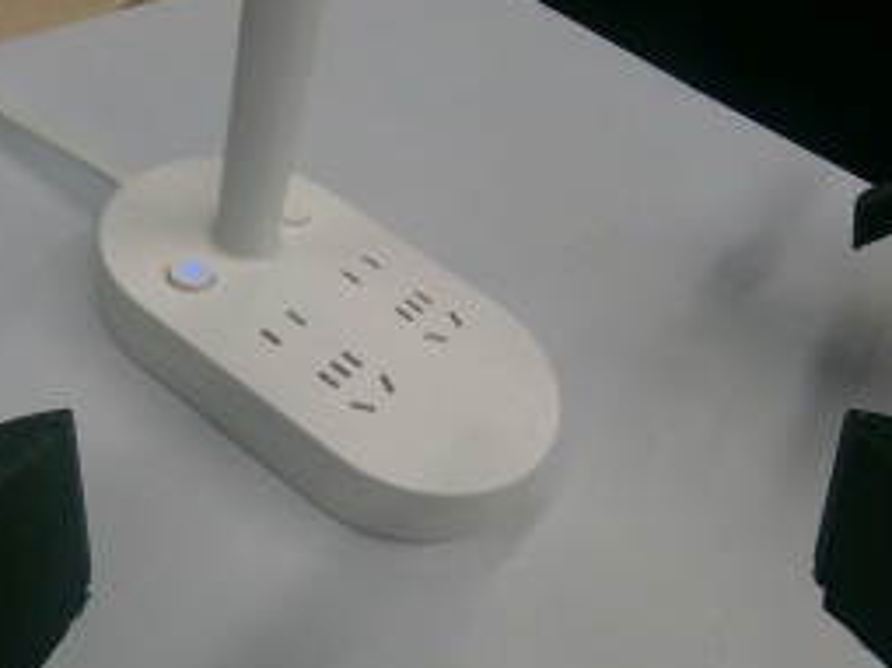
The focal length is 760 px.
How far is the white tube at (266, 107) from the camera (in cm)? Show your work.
Actual span: about 2.1 cm
Opposite edges: (231, 101), (300, 113)
Span in the image = sqrt((300 - 231)^2 + (113 - 101)^2) = 70 px
Distance = focal length * actual span / span in the image = 760 * 2.1 / 70 = 22.8 cm
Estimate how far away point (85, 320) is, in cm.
27.0
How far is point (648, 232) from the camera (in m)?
0.401
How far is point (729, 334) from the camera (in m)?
0.363
